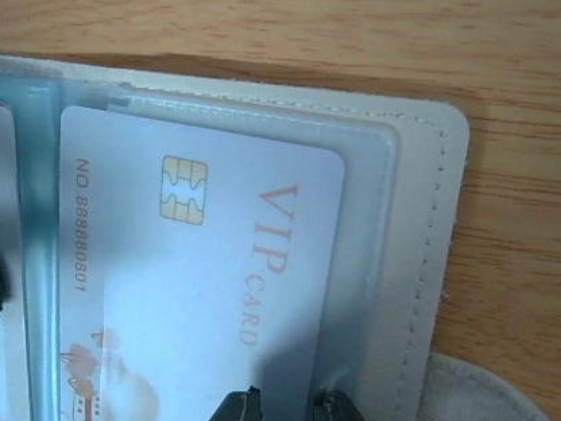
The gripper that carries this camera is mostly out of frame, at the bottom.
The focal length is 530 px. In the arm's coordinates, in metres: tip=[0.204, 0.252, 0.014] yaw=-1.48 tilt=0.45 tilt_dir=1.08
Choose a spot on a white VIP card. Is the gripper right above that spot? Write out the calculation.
White VIP card: at (198, 230)
Spot straight below the gripper: (287, 418)
Offset right in the image: about -0.016 m
Offset up in the image: about 0.034 m
Image right, in the arm's axes = (cos(yaw), sin(yaw)) = (cos(-1.48), sin(-1.48)) = (0.091, -0.996)
Image up, in the arm's axes = (-sin(yaw), cos(yaw)) = (0.996, 0.091)
Move = offset right * image right + offset up * image up = -0.016 * (0.091, -0.996) + 0.034 * (0.996, 0.091) = (0.032, 0.019) m
New position = tip + move = (0.204, 0.252) + (0.032, 0.019) = (0.236, 0.271) m
Length of the move = sqrt(0.032^2 + 0.019^2) = 0.037 m
Lined up (within 0.02 m)? 0.037 >= 0.02, so no
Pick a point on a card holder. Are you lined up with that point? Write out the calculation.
Card holder: at (393, 154)
Spot straight below the gripper: (287, 418)
Offset right in the image: about 0.016 m
Offset up in the image: about 0.048 m
Image right, in the arm's axes = (cos(yaw), sin(yaw)) = (cos(-1.48), sin(-1.48)) = (0.091, -0.996)
Image up, in the arm's axes = (-sin(yaw), cos(yaw)) = (0.996, 0.091)
Move = offset right * image right + offset up * image up = 0.016 * (0.091, -0.996) + 0.048 * (0.996, 0.091) = (0.049, -0.012) m
New position = tip + move = (0.204, 0.252) + (0.049, -0.012) = (0.253, 0.240) m
Length of the move = sqrt(0.049^2 + (-0.012)^2) = 0.050 m
Lined up (within 0.02 m)? 0.050 >= 0.02, so no
